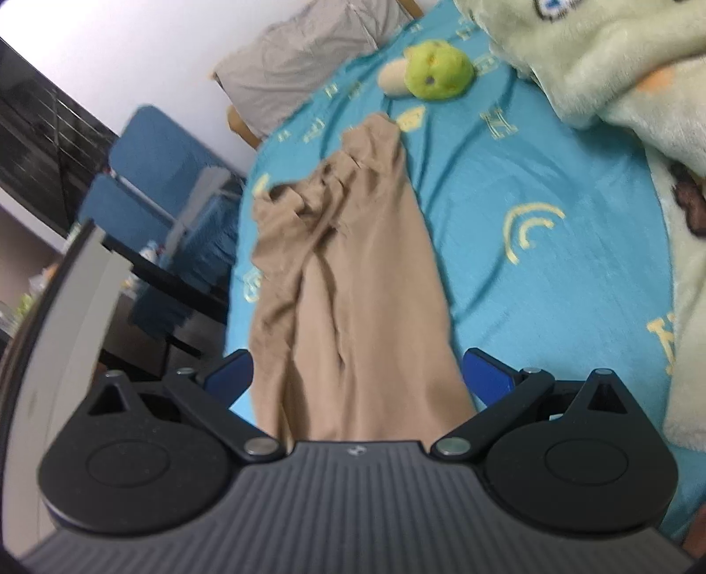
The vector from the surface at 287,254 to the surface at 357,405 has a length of twenty-six centimetres.
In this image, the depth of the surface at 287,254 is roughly forty-five centimetres.
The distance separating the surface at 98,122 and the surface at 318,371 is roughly one hundred sixty centimetres.
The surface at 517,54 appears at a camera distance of twenty-five centimetres.
